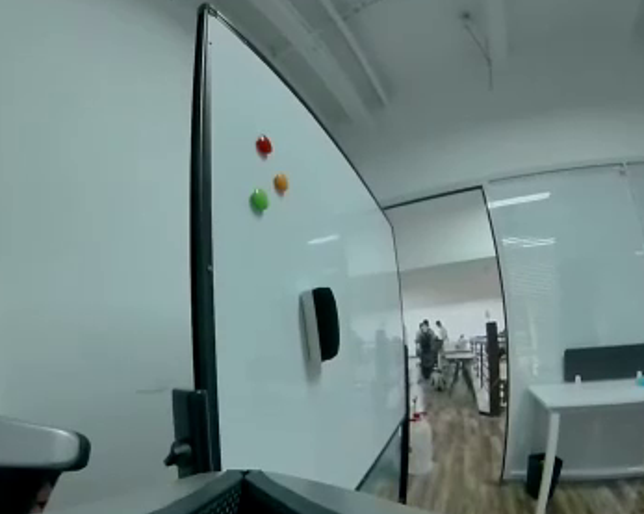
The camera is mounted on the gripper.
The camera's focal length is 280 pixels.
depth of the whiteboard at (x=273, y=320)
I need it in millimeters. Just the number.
353

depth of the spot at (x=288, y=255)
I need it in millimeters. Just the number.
424

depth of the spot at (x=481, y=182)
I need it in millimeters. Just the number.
2243

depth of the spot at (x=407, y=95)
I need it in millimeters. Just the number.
2509

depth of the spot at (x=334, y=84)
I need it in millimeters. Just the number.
2241

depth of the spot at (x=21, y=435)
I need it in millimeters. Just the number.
69

